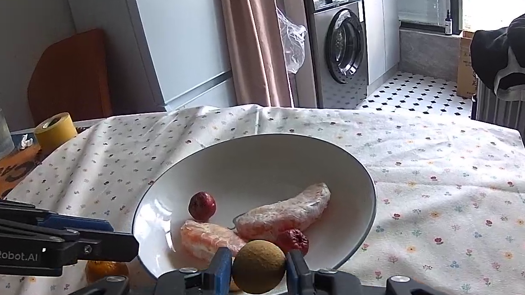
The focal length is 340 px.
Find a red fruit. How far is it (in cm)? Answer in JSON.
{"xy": [292, 239], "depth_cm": 24.9}
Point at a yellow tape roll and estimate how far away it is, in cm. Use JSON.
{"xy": [57, 129], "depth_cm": 52.5}
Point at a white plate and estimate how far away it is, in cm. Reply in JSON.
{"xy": [250, 172], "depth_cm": 35.2}
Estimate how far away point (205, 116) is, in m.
0.493
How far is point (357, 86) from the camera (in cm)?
203.7
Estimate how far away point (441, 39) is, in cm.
216.4
